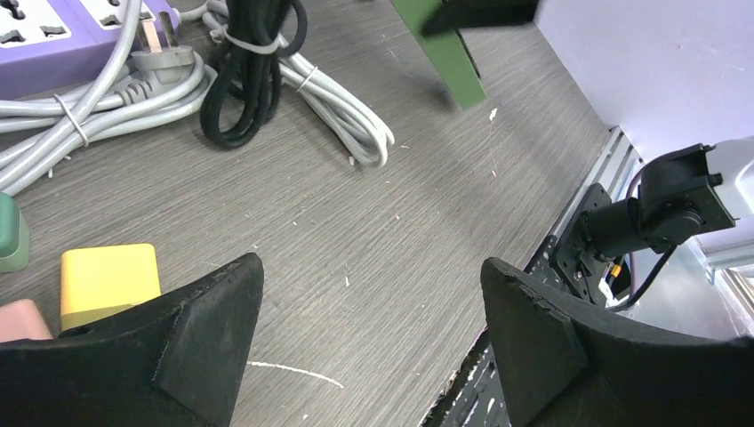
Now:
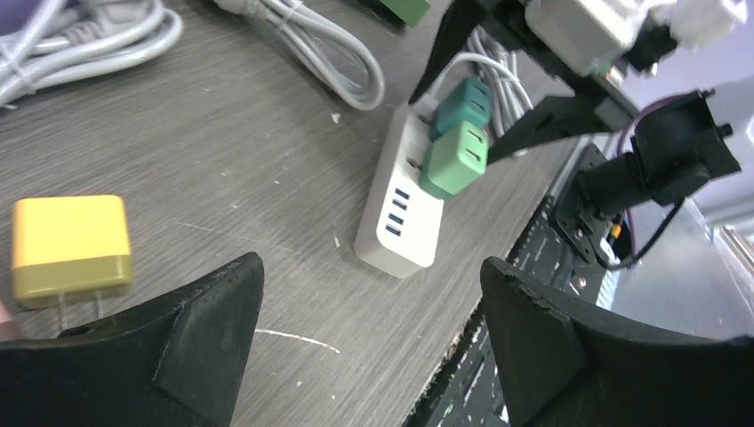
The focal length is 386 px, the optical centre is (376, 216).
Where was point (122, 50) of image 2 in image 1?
[166, 107]
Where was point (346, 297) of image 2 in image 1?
[352, 335]
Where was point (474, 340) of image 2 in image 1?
[470, 378]
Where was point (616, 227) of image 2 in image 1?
[616, 267]
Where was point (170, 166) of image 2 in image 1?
[199, 208]
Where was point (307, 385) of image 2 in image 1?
[312, 418]
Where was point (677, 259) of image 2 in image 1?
[676, 298]
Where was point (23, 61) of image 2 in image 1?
[83, 119]
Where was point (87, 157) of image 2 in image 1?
[128, 200]
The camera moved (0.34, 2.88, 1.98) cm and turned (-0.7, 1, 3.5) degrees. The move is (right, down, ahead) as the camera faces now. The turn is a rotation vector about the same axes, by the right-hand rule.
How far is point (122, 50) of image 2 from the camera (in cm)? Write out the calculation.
Same point in image 1: (166, 107)
Lens distortion: small
Without the rotation = (166, 107) rotated by (0.7, -1, -3.5) degrees = (150, 114)
Disparity in y = 114 - 50 = 64 px
Pixels from centre = 114 - 216 = -102 px
Depth = (focal length * move down - pixels from centre * move ahead) / disparity = (386 * 2.88 - (-102) * 1.98) / 64 = (1111.68 - (-201.96)) / 64 = 1313.64 / 64 = 20.5 cm
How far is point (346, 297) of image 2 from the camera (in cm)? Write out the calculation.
Same point in image 1: (352, 335)
Lens distortion: small
Without the rotation = (352, 335) rotated by (0.7, -1, -3.5) degrees = (352, 331)
Disparity in y = 331 - 297 = 34 px
Pixels from centre = 331 - 216 = 115 px
Depth = (focal length * move down - pixels from centre * move ahead) / disparity = (386 * 2.88 - 115 * 1.98) / 34 = (1111.68 - 227.7) / 34 = 883.98 / 34 = 26.0 cm
